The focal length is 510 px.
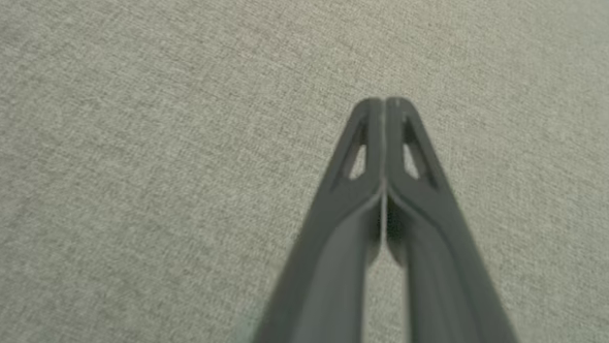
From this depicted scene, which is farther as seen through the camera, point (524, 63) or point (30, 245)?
point (524, 63)

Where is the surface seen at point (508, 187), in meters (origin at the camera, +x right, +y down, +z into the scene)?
(0.092, 0.008, 0.218)

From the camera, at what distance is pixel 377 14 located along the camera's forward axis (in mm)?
247

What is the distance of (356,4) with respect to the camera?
24.5 cm

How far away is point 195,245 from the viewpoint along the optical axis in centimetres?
16.6

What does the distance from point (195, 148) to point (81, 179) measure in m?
0.036

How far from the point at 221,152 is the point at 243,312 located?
0.177 ft

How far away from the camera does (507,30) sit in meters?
0.285

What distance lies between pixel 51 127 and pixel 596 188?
236mm

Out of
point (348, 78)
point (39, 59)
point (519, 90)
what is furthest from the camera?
point (519, 90)

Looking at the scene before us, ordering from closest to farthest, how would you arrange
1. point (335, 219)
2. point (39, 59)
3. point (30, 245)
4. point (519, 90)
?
1. point (335, 219)
2. point (30, 245)
3. point (39, 59)
4. point (519, 90)

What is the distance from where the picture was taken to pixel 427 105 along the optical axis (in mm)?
226

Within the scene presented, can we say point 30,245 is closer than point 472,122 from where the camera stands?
Yes

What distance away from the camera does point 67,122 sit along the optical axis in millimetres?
169

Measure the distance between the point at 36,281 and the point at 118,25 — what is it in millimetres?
95

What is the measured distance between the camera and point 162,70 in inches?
7.45

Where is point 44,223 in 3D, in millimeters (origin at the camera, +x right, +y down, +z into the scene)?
(-73, 14, 155)

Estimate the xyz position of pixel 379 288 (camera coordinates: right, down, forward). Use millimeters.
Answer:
(27, 39, 178)

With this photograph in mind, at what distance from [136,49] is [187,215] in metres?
0.068

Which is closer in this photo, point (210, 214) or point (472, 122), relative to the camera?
point (210, 214)

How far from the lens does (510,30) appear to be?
28.6 cm

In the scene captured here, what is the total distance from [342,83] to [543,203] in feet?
0.349

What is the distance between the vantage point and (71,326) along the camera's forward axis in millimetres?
147
